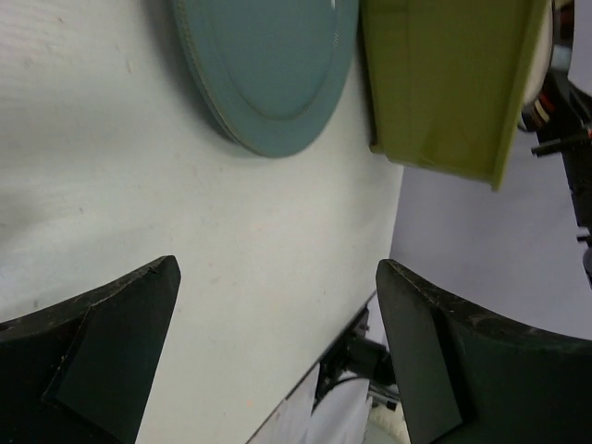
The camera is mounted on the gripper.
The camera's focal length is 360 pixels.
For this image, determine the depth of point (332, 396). 63.0 centimeters
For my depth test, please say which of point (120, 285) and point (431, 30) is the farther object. Point (431, 30)
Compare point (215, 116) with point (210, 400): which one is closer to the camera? Point (215, 116)
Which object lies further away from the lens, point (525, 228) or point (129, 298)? Point (525, 228)
